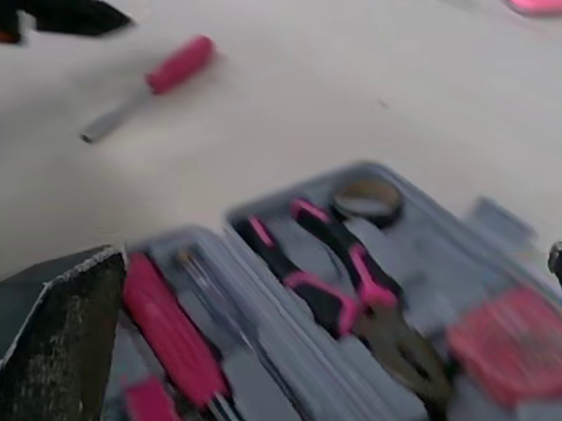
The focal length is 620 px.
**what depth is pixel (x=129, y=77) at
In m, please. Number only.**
0.558

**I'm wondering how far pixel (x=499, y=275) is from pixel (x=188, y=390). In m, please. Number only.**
0.177

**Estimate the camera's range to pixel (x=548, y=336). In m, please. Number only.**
0.290

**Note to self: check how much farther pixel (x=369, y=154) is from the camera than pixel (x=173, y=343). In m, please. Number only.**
0.175

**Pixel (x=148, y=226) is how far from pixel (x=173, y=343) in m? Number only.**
0.120

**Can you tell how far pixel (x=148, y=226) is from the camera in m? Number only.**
0.393

